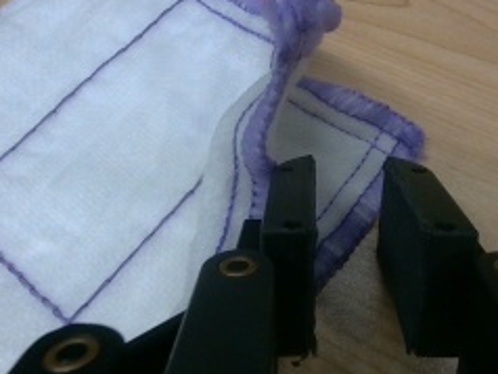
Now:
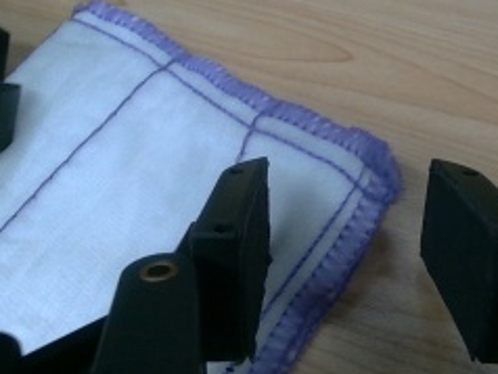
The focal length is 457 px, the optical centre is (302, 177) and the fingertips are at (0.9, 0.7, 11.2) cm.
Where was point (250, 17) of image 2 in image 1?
out of view
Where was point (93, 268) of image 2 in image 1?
[120, 184]
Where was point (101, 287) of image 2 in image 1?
[131, 203]
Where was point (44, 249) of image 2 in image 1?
[67, 164]
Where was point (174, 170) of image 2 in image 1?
[205, 92]
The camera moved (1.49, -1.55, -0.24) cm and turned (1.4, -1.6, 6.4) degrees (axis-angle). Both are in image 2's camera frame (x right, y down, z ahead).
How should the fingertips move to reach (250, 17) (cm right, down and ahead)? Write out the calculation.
In image 1: out of view, so can't triangulate
Estimated depth: about 17.0 cm
Right of the camera = (x - centre x) * depth / focal length = (250 - 302) * 17.0 / 457 = -1.9 cm
Down from the camera = (y - centre y) * depth / focal length = (17 - 177) * 17.0 / 457 = -6.0 cm
Offset = (right, down, depth) - fingertips = (-1.9, -6.0, 17.0) - (0.9, 0.7, 11.2) = (-2.8, -6.7, 5.8) cm
Between the fingers? no
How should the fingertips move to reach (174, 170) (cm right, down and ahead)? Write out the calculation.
In image 1: (205, 92)
Lens distortion: small
Corrected for the turn = (205, 92) rotated by (-1.4, 1.6, -6.4) degrees = (210, 114)
Disparity in y = 114 - 170 = -56 px
Pixels from centre = 114 - 177 = -63 px
Depth = (focal length * move down - pixels from centre * move ahead) / disparity = (457 * (-1.55) - (-63) * (-0.24)) / (-56) = (-708.35 - 15.12) / (-56) = -723.47 / (-56) = 12.9 cm
Right of the camera = (x - centre x) * depth / focal length = (174 - 302) * 12.9 / 457 = -3.6 cm
Down from the camera = (y - centre y) * depth / focal length = (170 - 177) * 12.9 / 457 = -0.2 cm
Offset = (right, down, depth) - fingertips = (-3.6, -0.2, 12.9) - (0.9, 0.7, 11.2) = (-4.5, -0.9, 1.7) cm
Between the fingers? no
